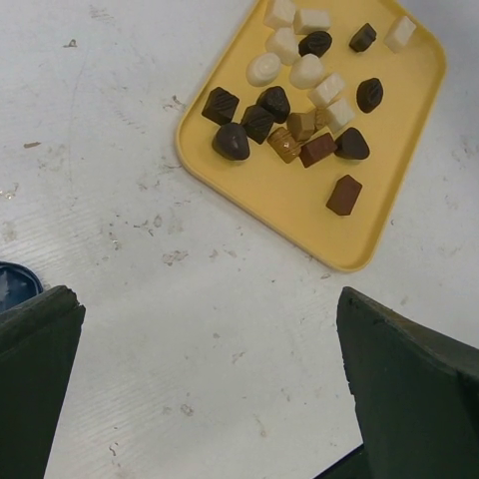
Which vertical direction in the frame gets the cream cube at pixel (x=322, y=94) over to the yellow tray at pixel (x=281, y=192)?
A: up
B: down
B: down

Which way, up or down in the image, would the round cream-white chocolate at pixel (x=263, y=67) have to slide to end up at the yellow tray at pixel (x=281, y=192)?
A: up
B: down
B: down

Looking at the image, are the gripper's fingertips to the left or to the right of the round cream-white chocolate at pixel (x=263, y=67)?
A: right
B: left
B: left

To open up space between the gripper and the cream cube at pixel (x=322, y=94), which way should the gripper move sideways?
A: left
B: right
A: left

